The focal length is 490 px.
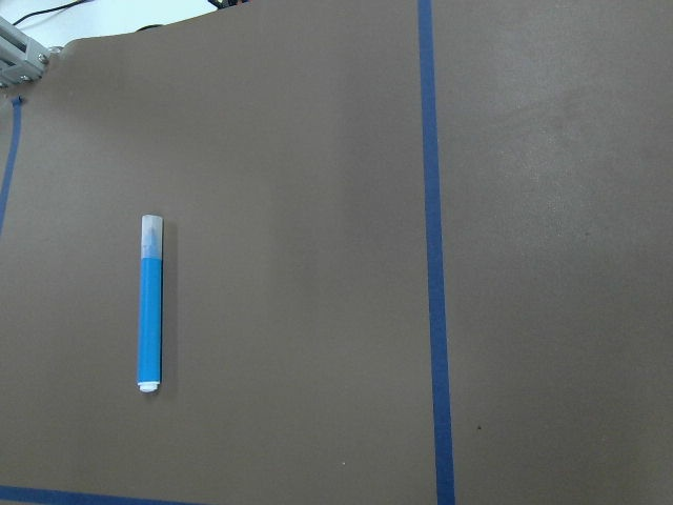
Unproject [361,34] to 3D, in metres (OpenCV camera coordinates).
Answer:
(0.019, -0.168, 0.377)

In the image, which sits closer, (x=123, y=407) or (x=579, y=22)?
(x=579, y=22)

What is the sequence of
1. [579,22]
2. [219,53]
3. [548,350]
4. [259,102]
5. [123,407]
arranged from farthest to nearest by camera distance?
1. [219,53]
2. [259,102]
3. [123,407]
4. [579,22]
5. [548,350]

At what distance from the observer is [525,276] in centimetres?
29.4

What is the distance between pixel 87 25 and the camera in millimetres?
650

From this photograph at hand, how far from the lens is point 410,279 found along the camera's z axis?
12.43 inches

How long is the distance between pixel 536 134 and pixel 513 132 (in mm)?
14

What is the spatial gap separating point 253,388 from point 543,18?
32.2 centimetres

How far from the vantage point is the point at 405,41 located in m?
0.36

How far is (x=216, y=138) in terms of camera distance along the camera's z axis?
39.6cm

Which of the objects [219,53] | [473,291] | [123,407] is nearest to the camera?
[473,291]

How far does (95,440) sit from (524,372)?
306 mm

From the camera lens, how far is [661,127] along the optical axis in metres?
0.29

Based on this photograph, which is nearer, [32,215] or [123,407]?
[123,407]

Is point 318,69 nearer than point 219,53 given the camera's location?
Yes

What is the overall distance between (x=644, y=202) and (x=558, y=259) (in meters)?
0.06

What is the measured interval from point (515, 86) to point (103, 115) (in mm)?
354

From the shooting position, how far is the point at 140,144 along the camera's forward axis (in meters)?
0.42

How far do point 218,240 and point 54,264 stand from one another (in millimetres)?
161

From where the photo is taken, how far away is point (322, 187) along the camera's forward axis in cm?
35.4

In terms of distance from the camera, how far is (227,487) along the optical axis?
31.9 centimetres

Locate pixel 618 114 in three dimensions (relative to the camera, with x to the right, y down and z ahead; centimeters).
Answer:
(17.5, -8.5, 30.1)

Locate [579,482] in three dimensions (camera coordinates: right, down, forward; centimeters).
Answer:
(13.0, 12.4, 25.8)
